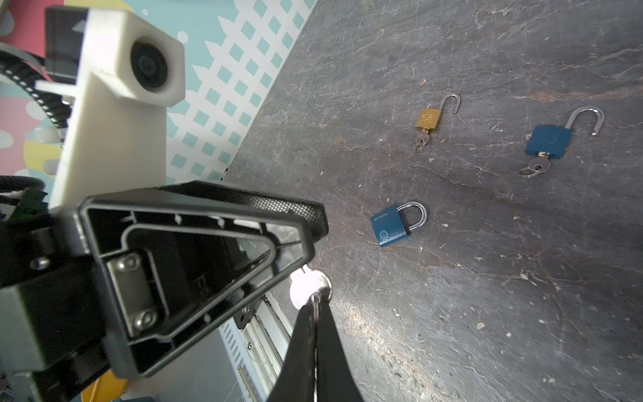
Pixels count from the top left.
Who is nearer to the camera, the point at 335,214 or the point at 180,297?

point at 180,297

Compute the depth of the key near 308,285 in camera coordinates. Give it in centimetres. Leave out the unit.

9.9

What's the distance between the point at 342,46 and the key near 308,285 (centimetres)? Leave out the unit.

46.8

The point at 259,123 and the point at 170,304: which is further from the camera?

point at 259,123

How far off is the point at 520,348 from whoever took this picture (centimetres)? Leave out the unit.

18.2

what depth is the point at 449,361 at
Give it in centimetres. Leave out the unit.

20.6

